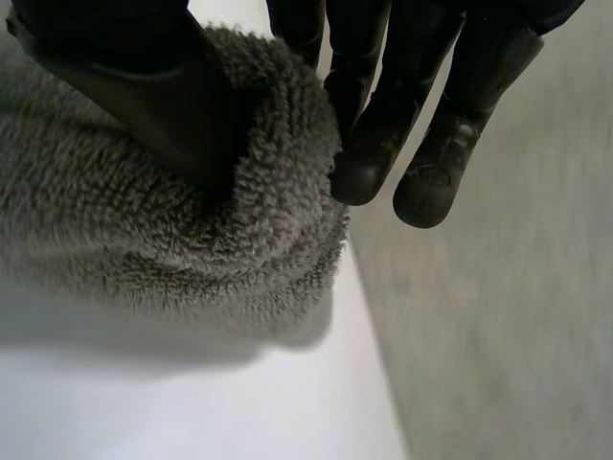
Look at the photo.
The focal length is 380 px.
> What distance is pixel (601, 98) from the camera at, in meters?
Estimated at 0.551 m.
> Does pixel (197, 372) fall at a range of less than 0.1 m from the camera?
nope
